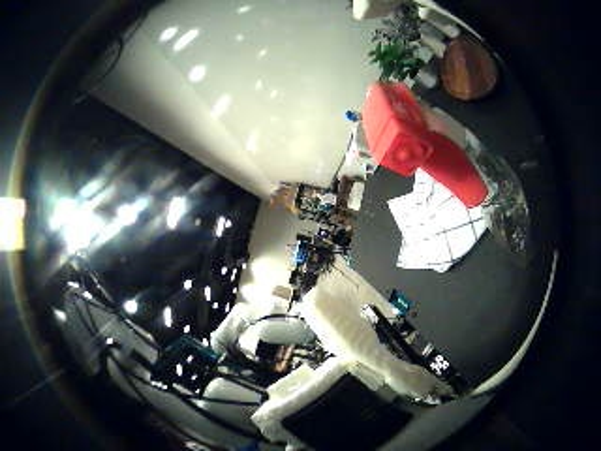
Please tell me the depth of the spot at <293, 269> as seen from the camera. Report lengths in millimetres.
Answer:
6218 millimetres
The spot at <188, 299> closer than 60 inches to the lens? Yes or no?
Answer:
no
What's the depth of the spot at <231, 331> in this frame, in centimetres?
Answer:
45.4 centimetres
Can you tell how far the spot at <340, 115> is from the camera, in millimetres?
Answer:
816 millimetres
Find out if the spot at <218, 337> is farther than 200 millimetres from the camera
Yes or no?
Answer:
yes
